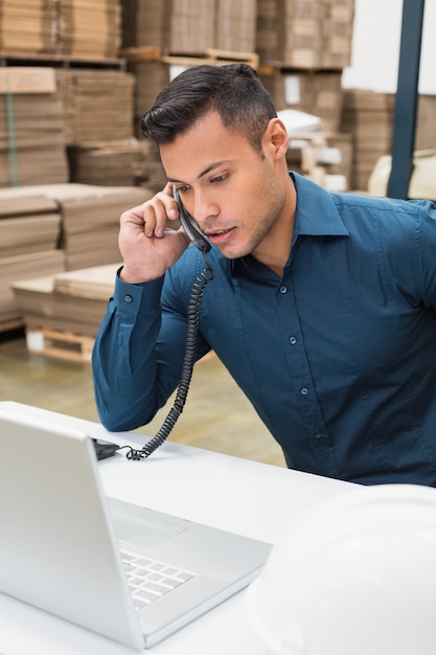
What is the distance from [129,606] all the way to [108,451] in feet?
2.65

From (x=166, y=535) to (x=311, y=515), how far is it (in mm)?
541

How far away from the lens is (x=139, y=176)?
24.8 feet

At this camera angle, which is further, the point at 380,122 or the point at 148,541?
the point at 380,122

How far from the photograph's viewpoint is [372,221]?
6.81 ft

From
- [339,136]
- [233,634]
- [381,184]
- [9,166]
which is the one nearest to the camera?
[233,634]

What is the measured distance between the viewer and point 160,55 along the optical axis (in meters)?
7.79

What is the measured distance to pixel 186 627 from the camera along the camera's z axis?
4.06ft

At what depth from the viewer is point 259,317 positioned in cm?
209

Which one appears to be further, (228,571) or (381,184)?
(381,184)

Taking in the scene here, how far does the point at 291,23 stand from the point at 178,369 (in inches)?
282

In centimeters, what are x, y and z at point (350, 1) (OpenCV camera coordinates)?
(138, -338, 904)

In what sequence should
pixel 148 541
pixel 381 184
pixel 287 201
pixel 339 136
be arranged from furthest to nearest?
pixel 339 136 > pixel 381 184 > pixel 287 201 > pixel 148 541

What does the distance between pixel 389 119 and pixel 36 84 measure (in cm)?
399

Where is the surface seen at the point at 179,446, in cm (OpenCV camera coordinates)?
(-9, 27, 199)

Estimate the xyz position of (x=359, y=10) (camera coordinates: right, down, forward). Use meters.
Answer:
(1.56, -3.50, 9.62)

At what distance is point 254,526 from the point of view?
1.55 meters

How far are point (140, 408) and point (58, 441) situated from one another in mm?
1058

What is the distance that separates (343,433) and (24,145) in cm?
522

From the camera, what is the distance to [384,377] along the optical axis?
80.9 inches

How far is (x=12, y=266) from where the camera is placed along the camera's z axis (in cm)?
614

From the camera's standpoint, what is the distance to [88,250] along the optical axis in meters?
6.65

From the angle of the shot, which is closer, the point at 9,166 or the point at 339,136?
the point at 9,166
